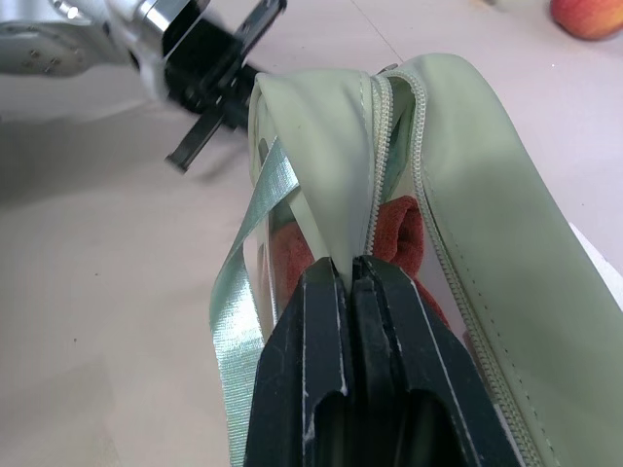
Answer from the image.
Depth comparison of the point at (218, 88) and the zipper at (388, 125): the farther is the point at (218, 88).
As the crow flies, the point at (90, 391) to the point at (218, 88) is 18.9 cm.
The straight-line distance between the zipper at (388, 125) and the point at (292, 374) is 8.0 cm.
Between the point at (549, 45) and the point at (321, 248), the one that comes first in depth is the point at (321, 248).
From the lens, the point at (292, 374) is about 6.1 cm away.
The scene depth at the point at (414, 61) is 13.3 cm.
